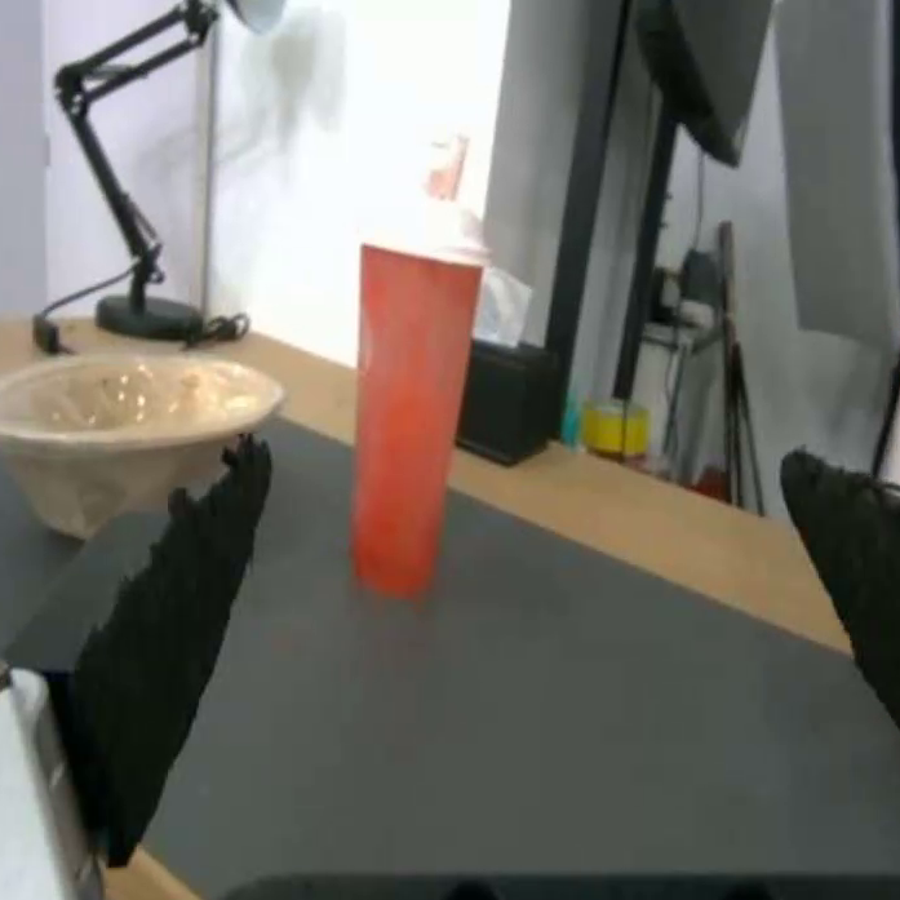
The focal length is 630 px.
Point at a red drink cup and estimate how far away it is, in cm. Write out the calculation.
Position in the image: (420, 295)
Opposite edges: (358, 418), (457, 422)
Size in pixels = √((457 - 358)² + (422 - 418)²) = 99 px
Actual size ≈ 6.3 cm
Depth = focal length × actual size / size in pixels = 630 × 6.3 / 99 = 40.1 cm
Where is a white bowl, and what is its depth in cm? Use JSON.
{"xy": [178, 404], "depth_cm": 51.6}
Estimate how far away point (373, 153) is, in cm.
92.8
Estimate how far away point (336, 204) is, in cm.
96.8
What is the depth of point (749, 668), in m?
0.44
